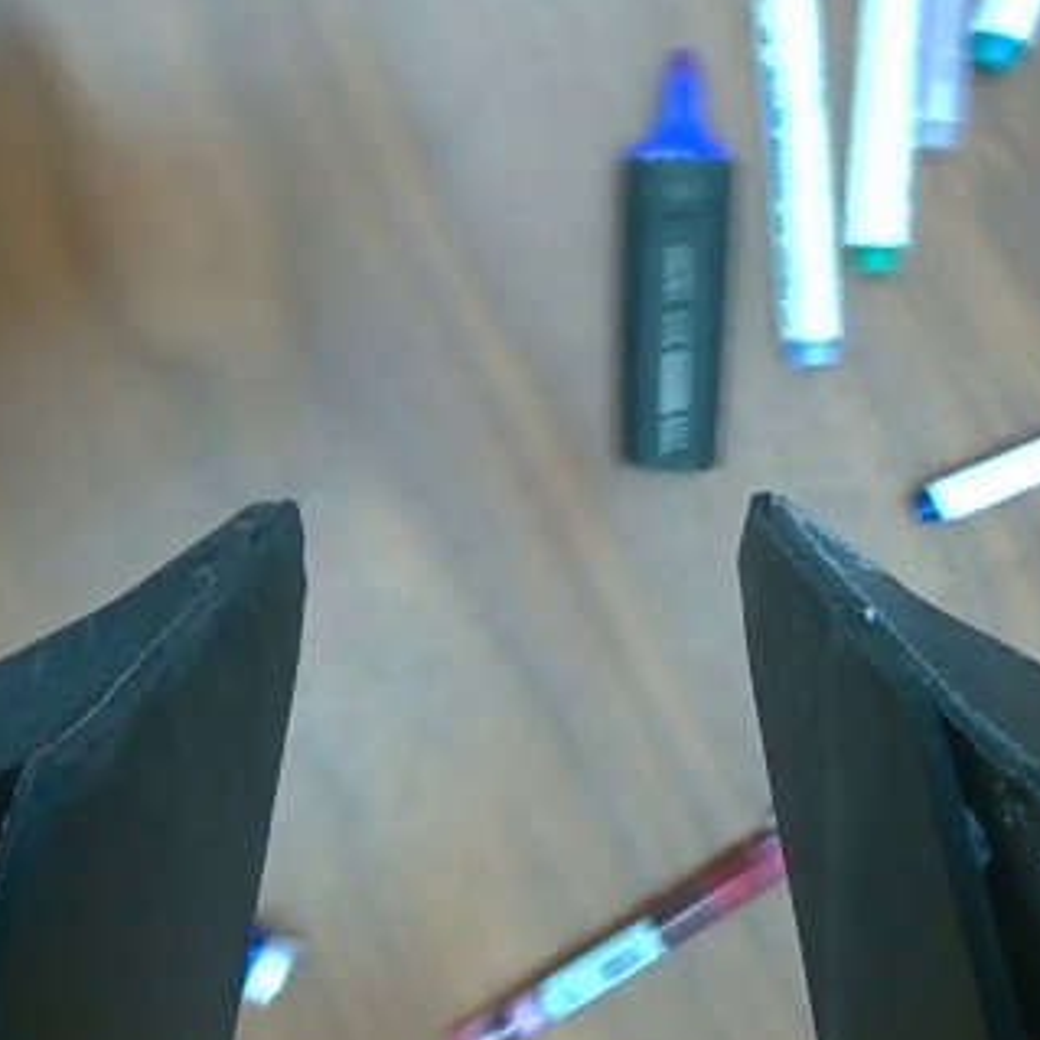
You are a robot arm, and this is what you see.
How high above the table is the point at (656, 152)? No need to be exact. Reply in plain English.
The point at (656, 152) is 15 mm above the table.

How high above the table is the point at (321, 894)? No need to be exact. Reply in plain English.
The point at (321, 894) is 0 mm above the table.

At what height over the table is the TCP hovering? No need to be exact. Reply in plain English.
To bring its tips level with the table, the hand must descend 166 mm.

